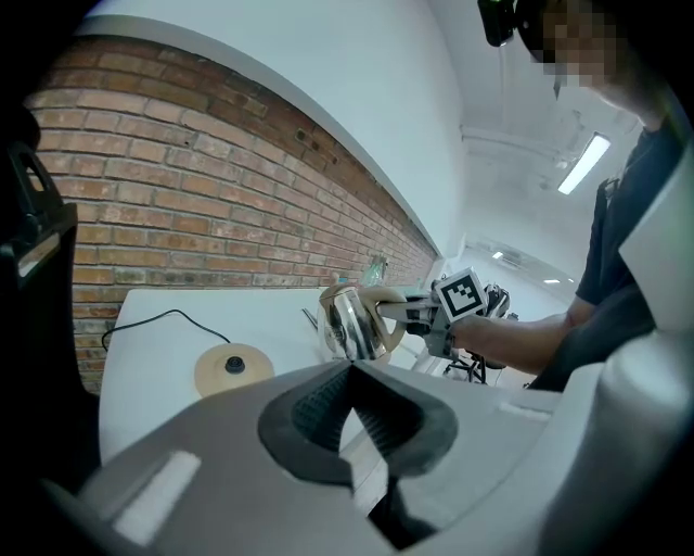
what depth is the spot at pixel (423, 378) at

About 7.1 cm

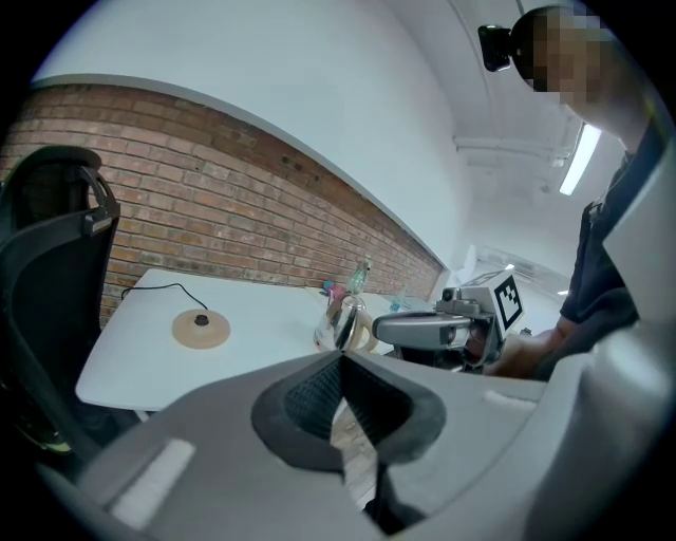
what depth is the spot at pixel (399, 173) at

About 97.8 cm

